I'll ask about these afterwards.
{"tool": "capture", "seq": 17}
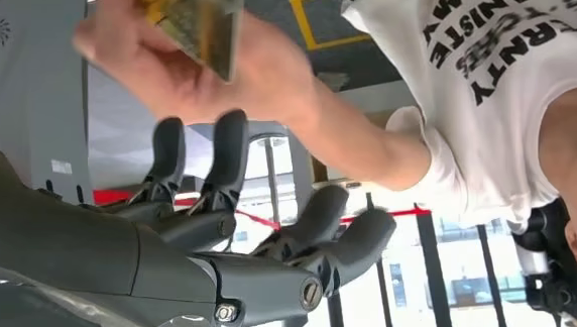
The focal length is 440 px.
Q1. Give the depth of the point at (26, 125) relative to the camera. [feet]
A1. 3.2 feet

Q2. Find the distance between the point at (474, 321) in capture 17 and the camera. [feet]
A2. 13.3 feet

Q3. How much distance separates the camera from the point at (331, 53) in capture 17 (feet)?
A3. 8.8 feet

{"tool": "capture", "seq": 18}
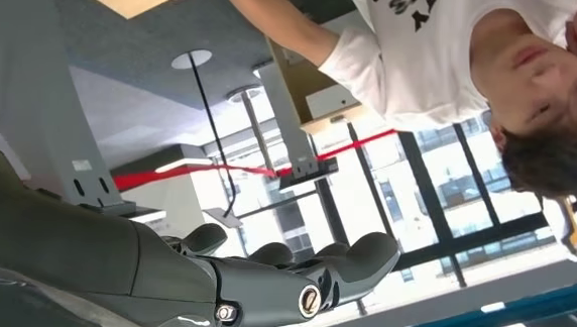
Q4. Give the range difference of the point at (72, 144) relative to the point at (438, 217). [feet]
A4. -10.9 feet

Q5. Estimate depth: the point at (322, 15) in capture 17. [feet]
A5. 7.4 feet

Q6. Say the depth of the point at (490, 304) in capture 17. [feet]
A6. 13.3 feet

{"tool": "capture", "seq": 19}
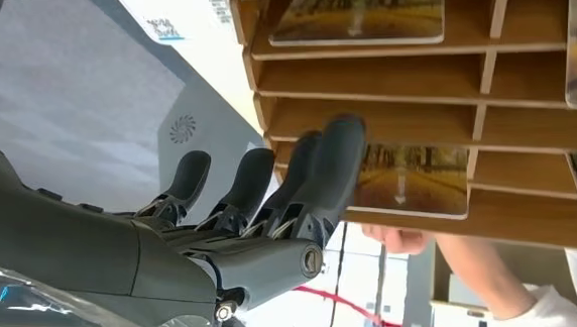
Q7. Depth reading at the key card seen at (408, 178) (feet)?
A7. 0.6 feet

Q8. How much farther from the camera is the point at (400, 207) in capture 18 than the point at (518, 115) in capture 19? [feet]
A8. 14.3 feet

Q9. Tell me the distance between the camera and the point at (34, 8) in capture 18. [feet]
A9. 3.9 feet

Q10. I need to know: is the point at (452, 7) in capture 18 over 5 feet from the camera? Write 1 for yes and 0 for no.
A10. 0

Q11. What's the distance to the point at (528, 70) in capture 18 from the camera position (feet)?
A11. 2.0 feet

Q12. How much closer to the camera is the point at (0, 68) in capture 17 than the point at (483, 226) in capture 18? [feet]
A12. 10.9 feet

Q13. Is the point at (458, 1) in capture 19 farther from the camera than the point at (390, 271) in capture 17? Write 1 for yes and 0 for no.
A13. 0

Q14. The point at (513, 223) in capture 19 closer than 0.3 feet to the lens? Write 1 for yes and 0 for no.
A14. 0

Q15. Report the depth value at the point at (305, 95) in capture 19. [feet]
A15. 0.6 feet

